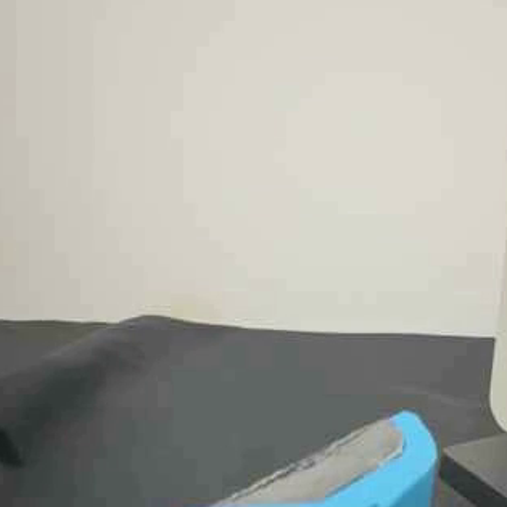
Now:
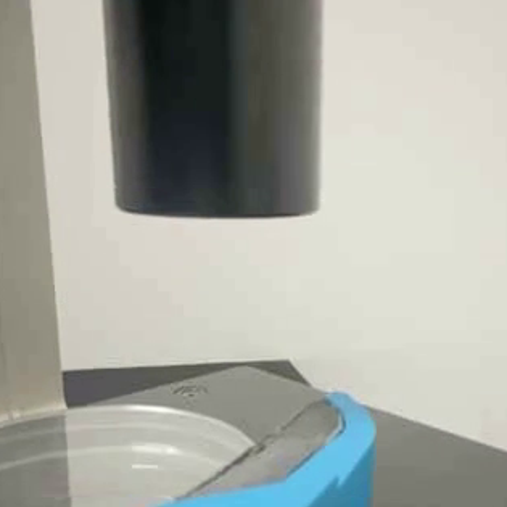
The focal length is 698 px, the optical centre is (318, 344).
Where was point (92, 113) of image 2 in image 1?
[458, 156]
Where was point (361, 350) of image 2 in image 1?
out of view
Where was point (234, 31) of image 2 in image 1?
out of view
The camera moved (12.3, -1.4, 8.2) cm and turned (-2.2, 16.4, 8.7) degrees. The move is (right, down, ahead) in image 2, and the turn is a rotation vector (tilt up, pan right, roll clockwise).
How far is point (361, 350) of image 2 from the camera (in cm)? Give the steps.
Same point in image 1: out of view, so can't triangulate
Depth by eye ≈ 83.0 cm
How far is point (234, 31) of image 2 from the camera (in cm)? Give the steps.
Same point in image 1: out of view, so can't triangulate
Depth by eye ≈ 13.1 cm
